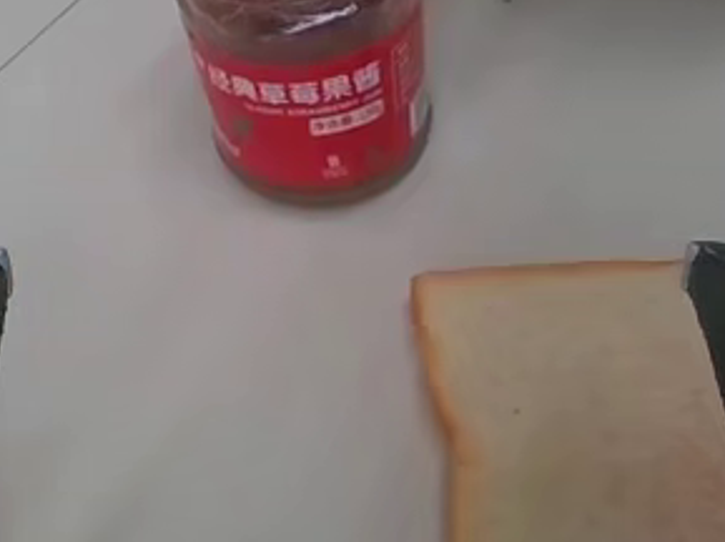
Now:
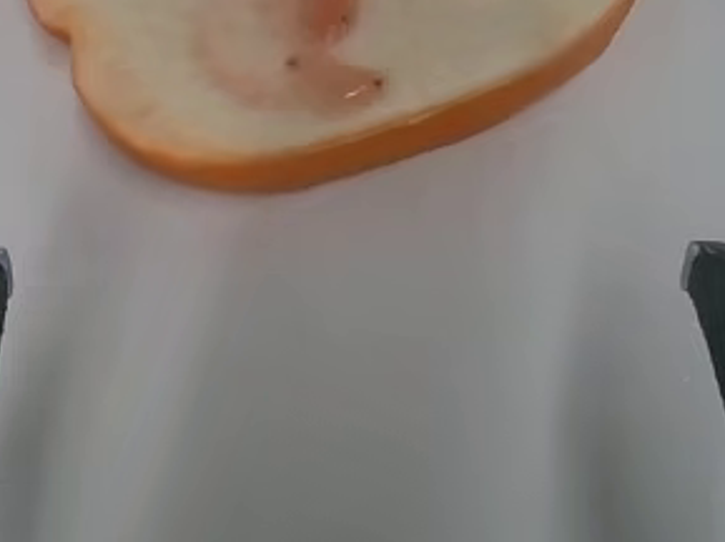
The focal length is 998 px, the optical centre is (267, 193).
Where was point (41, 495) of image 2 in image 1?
out of view
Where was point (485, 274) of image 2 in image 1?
out of view
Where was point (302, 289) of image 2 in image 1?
out of view
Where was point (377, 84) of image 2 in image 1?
out of view
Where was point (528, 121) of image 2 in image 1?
out of view
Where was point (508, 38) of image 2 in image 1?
out of view
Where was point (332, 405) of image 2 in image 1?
out of view
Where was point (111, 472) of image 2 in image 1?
out of view
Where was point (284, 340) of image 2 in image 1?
out of view
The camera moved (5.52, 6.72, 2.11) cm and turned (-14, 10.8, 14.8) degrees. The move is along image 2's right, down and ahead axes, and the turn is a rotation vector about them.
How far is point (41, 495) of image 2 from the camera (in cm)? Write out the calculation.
In image 1: out of view, so can't triangulate
Depth by eye ≈ 13.7 cm
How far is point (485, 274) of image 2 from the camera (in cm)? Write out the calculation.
In image 1: out of view, so can't triangulate
Depth by eye ≈ 14.2 cm
